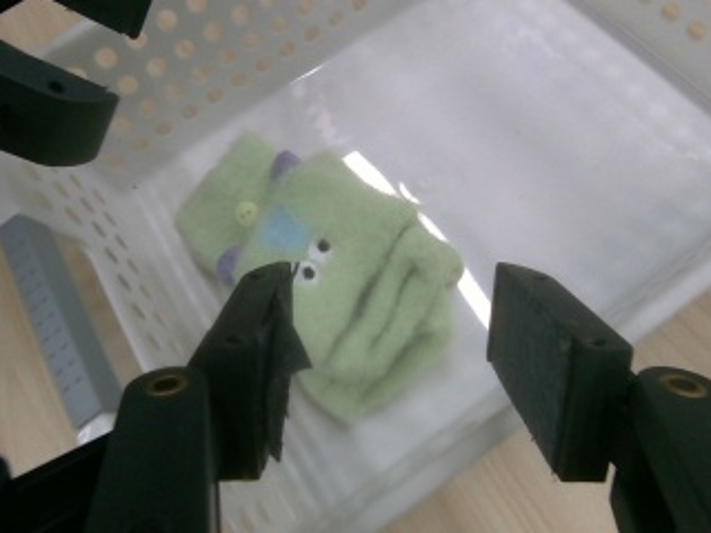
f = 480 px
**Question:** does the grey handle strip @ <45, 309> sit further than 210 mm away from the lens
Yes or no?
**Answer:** No.

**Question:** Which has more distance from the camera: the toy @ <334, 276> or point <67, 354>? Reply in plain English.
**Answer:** The toy @ <334, 276> is deeper.

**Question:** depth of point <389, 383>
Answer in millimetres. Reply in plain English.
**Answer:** Looks like 192 mm.

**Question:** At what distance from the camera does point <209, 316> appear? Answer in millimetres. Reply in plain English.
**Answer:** It's 228 mm away.

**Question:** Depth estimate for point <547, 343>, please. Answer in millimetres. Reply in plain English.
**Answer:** It's 79 mm away.

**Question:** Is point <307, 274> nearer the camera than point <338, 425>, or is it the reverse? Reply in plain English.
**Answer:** Point <307, 274> is closer.

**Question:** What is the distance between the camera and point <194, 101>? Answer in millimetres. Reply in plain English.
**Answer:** Somewhere near 245 mm.

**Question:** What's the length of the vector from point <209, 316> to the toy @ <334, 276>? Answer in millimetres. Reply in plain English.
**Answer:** roughly 82 mm

